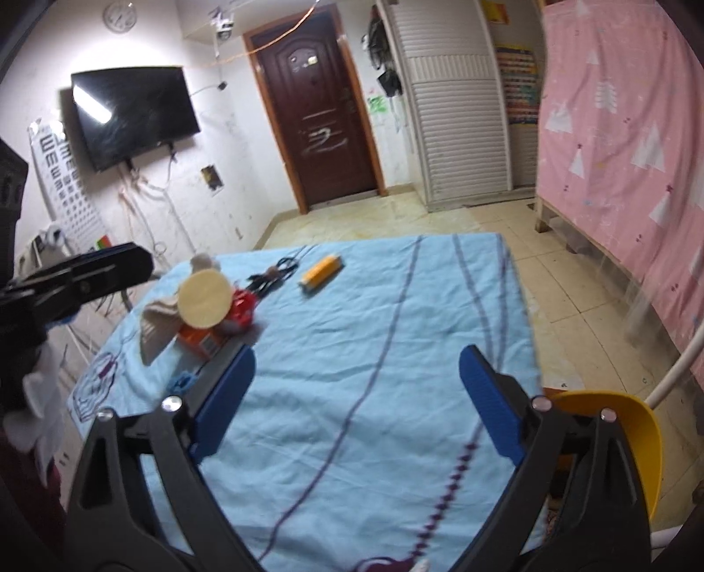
[request] Say whether the orange tube at (320, 269) sits closer to the lens than the red packet at (242, 308) does. (Y/N)
[reply] N
[request] Is the separation between the orange box at (200, 341) and the camera under 40 cm? (Y/N)
[reply] Y
[request] Looking at this photo, what's the depth of the beige cloth at (154, 326)? Reply in plain English.
[reply] Roughly 20.7 cm.
[request] From the beige cloth at (154, 326), how far is the blue tablecloth at (374, 343)? Reply in plain English.
[reply] approx 21.1 cm
[request] Give the depth of the blue tablecloth at (374, 343) relative to the camera. Reply in plain English.
[reply] Estimated at 21.4 cm.
[request] How far away from the viewer does the brown door at (321, 119) sit? Reply in plain English.
[reply] That's 226.5 cm.
